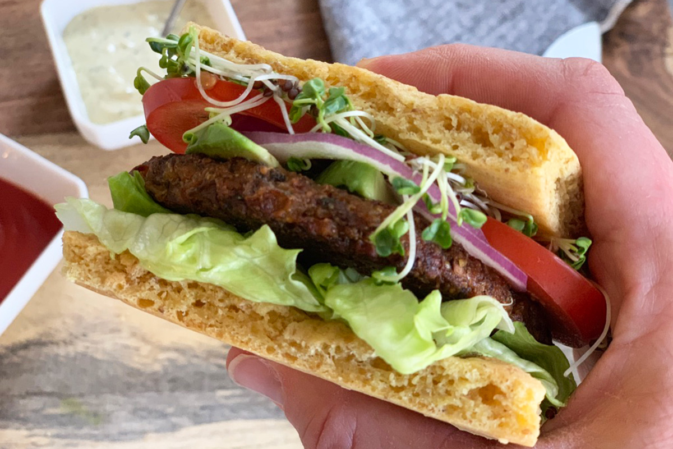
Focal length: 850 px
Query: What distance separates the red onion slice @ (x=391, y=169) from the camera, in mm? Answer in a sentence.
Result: In this image, the depth of the red onion slice @ (x=391, y=169) is roughly 186 millimetres.
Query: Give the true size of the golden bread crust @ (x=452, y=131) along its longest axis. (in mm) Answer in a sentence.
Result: Along its longest axis, the golden bread crust @ (x=452, y=131) measures 96 millimetres.
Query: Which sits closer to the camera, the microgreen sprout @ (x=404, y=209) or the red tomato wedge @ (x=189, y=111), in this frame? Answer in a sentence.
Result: Between the microgreen sprout @ (x=404, y=209) and the red tomato wedge @ (x=189, y=111), the one more in the foreground is the microgreen sprout.
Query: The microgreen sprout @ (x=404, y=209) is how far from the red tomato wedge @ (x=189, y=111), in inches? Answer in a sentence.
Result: The real-world distance between the red tomato wedge @ (x=189, y=111) and the microgreen sprout @ (x=404, y=209) is approximately 2.6 inches.
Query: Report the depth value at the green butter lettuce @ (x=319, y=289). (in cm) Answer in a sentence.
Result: Measured from the camera, the green butter lettuce @ (x=319, y=289) is 18.4 centimetres away.
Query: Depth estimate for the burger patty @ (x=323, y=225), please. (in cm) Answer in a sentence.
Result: The camera sees the burger patty @ (x=323, y=225) at a depth of 17.7 centimetres.
